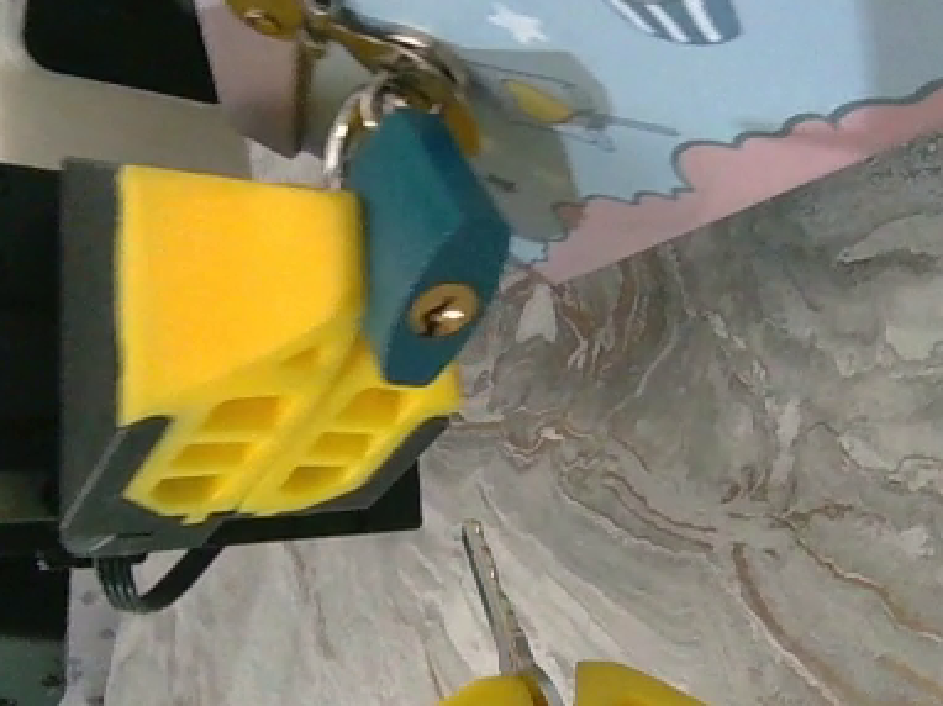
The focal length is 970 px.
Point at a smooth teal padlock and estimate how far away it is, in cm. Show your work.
Location: (435, 235)
Opposite edges: (398, 108), (454, 359)
Size in the image = sqrt((454 - 398)^2 + (359 - 108)^2) = 257 px
True size: about 3.1 cm
Depth = focal length * true size / size in the image = 970 * 3.1 / 257 = 11.7 cm
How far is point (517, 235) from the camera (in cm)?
14.8
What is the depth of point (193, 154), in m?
0.193
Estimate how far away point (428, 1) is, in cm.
11.1
